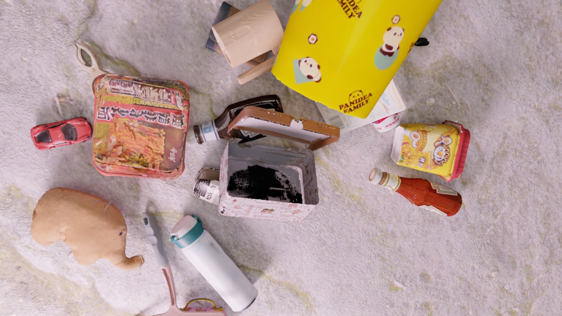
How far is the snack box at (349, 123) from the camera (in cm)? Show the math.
Opposite edges: (323, 119), (402, 95)
Actual size across the line of sight ≈ 15.9 cm
Size in pixels = sqrt((402 - 323)^2 + (119 - 95)^2) = 83 px
Focal length ≈ 400 px
Distance from the camera = focal length * actual size / size in pixels = 400 * 15.9 / 83 = 76.6 cm
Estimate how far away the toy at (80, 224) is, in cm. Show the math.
Opposite edges: (34, 209), (144, 262)
Actual size across the line of sight ≈ 23.5 cm
Size in pixels = sqrt((144 - 34)^2 + (262 - 209)^2) = 122 px
Distance from the camera = focal length * actual size / size in pixels = 400 * 23.5 / 122 = 77.0 cm
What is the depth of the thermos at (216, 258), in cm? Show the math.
Opposite edges: (178, 221), (251, 304)
Actual size across the line of sight ≈ 22.9 cm
Size in pixels = sqrt((251 - 178)^2 + (304 - 221)^2) = 111 px
Distance from the camera = focal length * actual size / size in pixels = 400 * 22.9 / 111 = 82.5 cm
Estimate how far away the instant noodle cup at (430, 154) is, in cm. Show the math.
Opposite edges: (391, 150), (467, 150)
Actual size across the line of sight ≈ 15.5 cm
Size in pixels = 467 - 391 = 76 px
Distance from the camera = focal length * actual size / size in pixels = 400 * 15.5 / 76 = 81.6 cm
